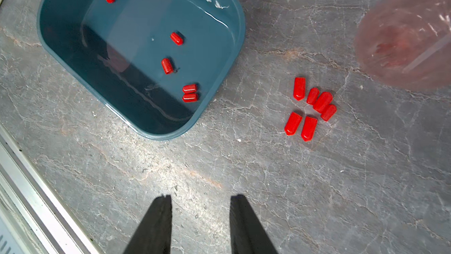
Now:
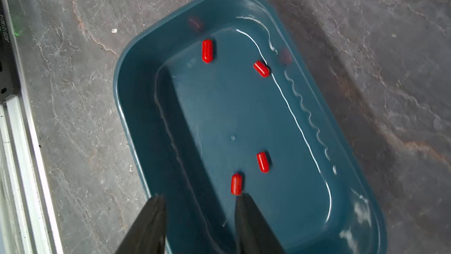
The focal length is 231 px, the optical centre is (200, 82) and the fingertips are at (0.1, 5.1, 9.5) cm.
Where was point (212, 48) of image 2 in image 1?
out of view
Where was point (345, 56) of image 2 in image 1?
out of view
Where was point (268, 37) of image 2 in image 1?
out of view
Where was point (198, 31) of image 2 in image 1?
out of view
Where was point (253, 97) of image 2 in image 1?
[152, 3]
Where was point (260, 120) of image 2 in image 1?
[164, 15]
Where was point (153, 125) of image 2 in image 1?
[95, 68]
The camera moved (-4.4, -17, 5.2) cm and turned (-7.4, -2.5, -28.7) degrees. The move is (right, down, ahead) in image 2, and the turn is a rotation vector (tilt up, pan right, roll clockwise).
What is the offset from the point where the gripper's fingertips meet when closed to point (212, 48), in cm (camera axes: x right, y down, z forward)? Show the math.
Match in image 1: out of view, so can't triangulate
Depth ≈ 26.4 cm
Right of the camera ≈ 1.4 cm
Down from the camera ≈ -3.6 cm
Offset = (right, down, depth) - fingertips = (1.4, -3.6, 26.4) - (0.1, 5.1, 9.5) = (1.3, -8.7, 16.9) cm
Is that point where the fingertips would close? no
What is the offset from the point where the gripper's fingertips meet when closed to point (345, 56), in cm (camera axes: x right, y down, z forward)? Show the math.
Match in image 1: out of view, so can't triangulate
Depth ≈ 23.6 cm
Right of the camera ≈ 14.9 cm
Down from the camera ≈ -2.4 cm
Offset = (right, down, depth) - fingertips = (14.9, -2.4, 23.6) - (0.1, 5.1, 9.5) = (14.8, -7.5, 14.1) cm
Is that point where the fingertips would close? no
